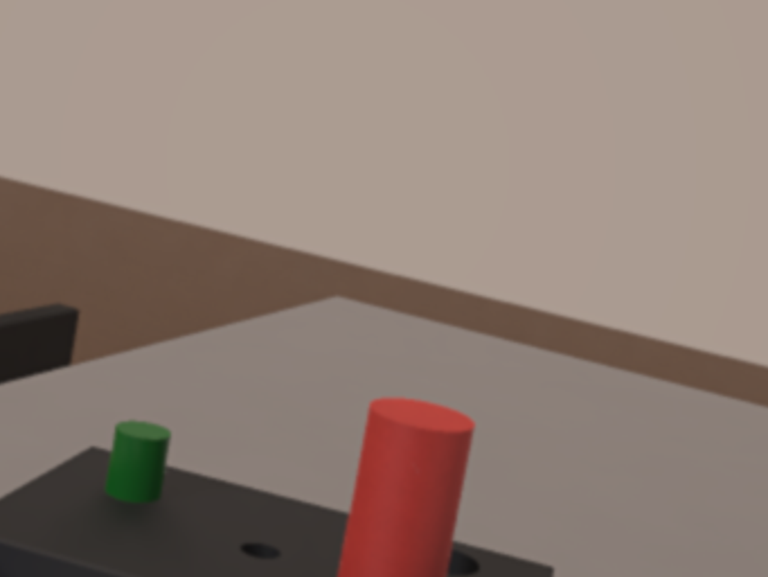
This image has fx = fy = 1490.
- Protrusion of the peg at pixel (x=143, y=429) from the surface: 1.2 cm
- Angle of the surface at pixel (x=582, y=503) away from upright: 90 degrees
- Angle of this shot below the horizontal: 10 degrees
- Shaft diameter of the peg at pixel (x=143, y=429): 1.0 cm
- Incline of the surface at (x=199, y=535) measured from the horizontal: 0 degrees
